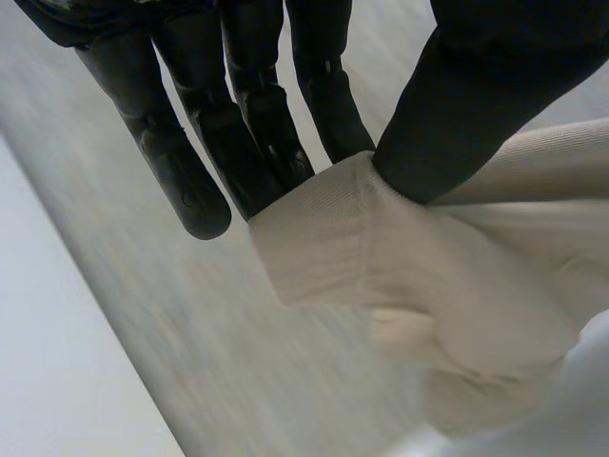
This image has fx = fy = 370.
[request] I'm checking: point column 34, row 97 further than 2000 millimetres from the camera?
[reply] no
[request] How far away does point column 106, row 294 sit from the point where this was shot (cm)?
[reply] Looks like 65.8 centimetres.
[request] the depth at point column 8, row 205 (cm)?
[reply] 65.3 centimetres, roughly.
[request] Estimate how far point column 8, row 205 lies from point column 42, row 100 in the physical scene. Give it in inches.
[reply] roughly 8.7 inches
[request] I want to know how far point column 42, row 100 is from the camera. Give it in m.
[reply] Depth: 0.721 metres.
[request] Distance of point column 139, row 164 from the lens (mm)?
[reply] I'd estimate 680 millimetres.
